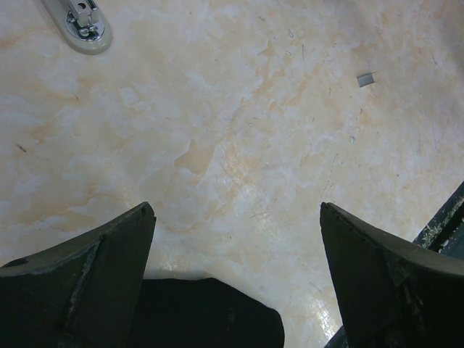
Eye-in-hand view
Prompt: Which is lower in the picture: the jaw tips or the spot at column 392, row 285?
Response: The spot at column 392, row 285.

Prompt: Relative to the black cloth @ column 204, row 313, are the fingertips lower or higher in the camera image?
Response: Higher.

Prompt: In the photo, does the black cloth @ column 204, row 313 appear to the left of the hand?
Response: Yep.

